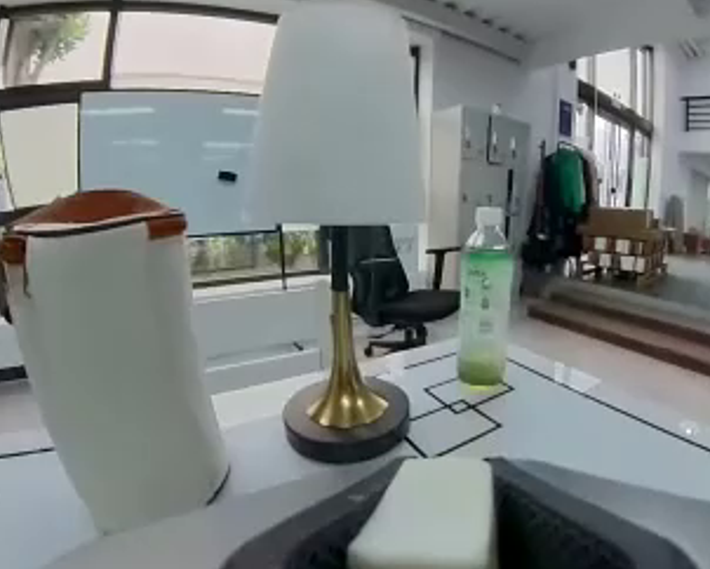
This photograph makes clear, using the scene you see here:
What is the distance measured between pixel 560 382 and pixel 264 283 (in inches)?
120.48

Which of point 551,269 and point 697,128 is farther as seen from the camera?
point 697,128

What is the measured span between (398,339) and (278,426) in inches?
85.51

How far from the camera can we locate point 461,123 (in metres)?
2.75

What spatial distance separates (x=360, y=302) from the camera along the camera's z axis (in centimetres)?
217.9

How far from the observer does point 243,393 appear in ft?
1.46

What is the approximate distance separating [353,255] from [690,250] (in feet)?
26.64

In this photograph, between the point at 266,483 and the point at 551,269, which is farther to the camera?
the point at 551,269

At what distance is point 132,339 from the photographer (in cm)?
20.0

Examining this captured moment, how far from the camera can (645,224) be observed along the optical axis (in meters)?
2.82

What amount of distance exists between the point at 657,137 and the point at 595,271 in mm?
4692

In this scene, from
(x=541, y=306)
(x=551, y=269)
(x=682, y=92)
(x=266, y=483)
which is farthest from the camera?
(x=682, y=92)

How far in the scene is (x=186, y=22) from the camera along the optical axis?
2483 mm

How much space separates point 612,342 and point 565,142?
9.898 ft

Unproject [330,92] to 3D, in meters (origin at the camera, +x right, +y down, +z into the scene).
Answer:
(-0.021, -0.133, 0.234)

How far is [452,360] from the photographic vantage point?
19.80 inches

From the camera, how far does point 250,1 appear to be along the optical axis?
241.0 centimetres

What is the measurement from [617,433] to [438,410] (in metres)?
0.20

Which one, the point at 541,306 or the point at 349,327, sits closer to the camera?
the point at 349,327

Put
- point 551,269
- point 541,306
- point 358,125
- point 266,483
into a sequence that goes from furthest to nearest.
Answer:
point 551,269 > point 541,306 > point 266,483 > point 358,125

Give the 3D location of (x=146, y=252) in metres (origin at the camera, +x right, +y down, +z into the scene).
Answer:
(-0.127, -0.019, 0.210)

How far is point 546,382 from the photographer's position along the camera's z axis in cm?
41.2

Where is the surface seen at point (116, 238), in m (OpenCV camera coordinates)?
(-0.137, -0.026, 0.193)
